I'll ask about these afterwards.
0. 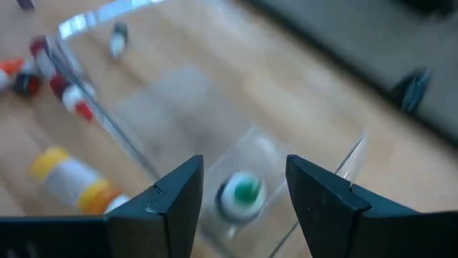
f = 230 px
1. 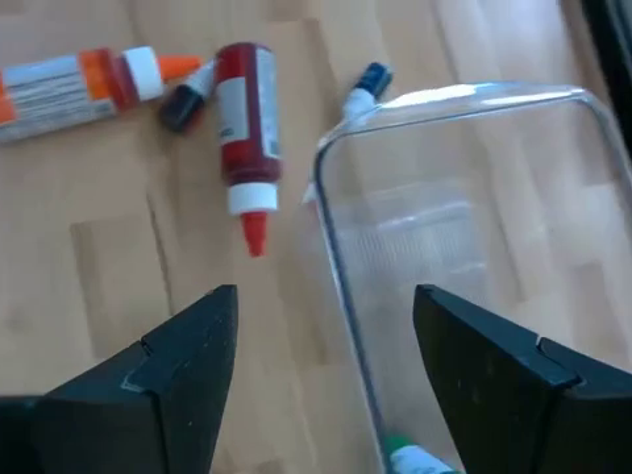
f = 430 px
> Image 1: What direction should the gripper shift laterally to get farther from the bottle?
right
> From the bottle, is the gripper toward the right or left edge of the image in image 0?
right
